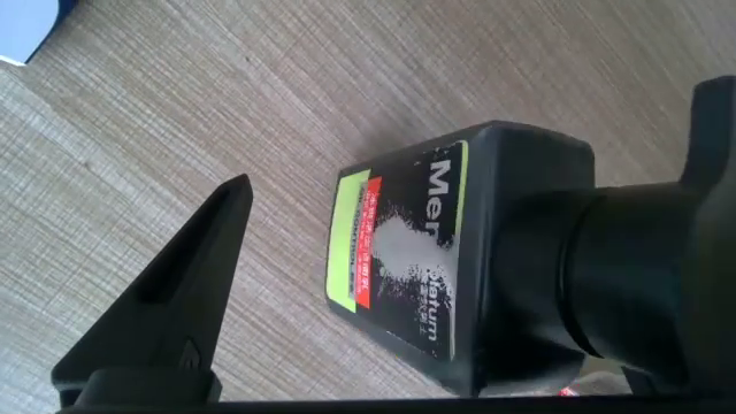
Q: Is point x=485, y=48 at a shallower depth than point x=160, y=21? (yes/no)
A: no
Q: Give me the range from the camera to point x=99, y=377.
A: The depth of point x=99, y=377 is 6.1 cm.
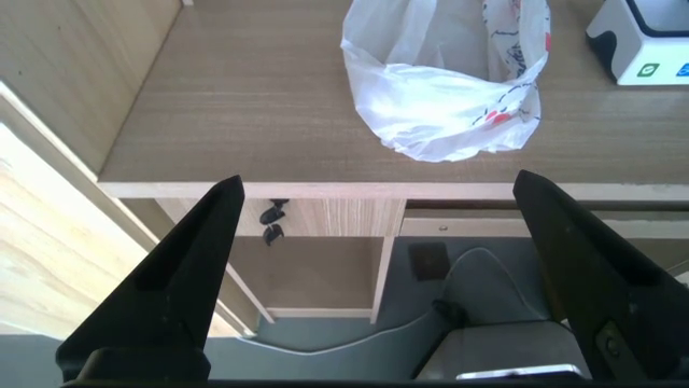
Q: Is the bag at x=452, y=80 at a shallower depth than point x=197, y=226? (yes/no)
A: no
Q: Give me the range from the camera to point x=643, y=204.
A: The depth of point x=643, y=204 is 44.0 cm.
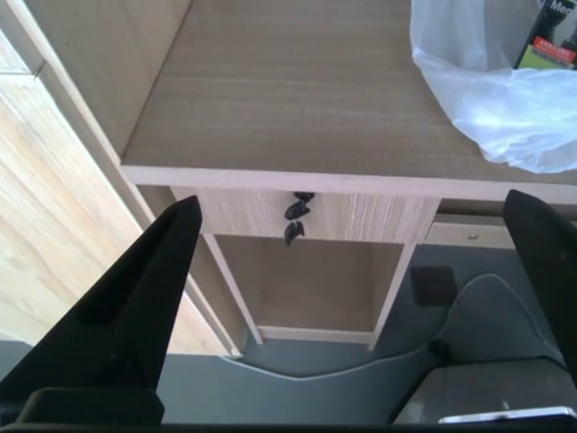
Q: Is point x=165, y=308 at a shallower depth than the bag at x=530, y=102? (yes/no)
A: yes
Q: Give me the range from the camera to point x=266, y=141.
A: The depth of point x=266, y=141 is 39.9 cm.
